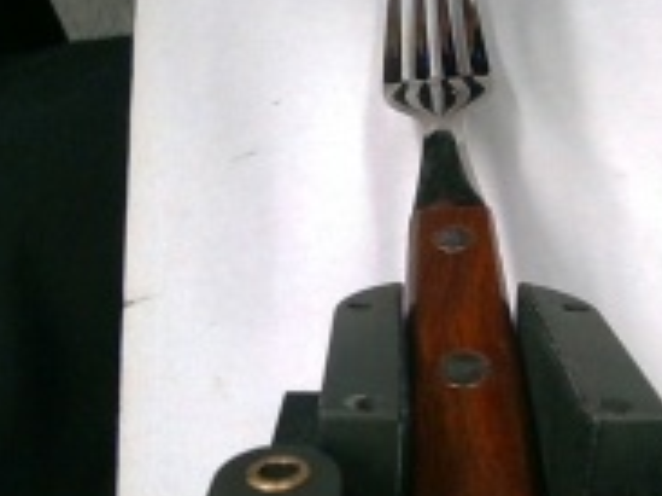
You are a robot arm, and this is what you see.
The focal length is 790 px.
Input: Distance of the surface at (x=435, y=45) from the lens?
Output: About 193 mm.
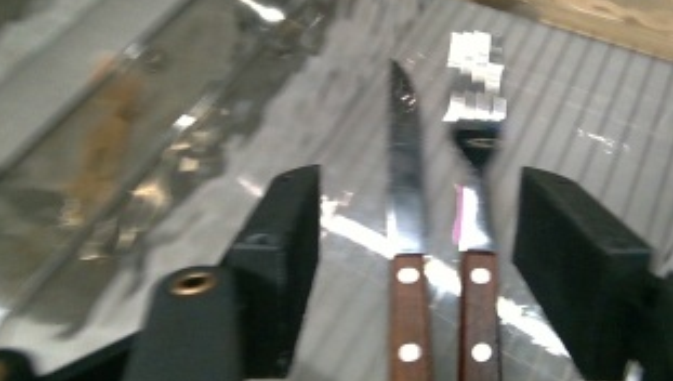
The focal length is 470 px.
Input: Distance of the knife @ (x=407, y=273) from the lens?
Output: About 176 mm.
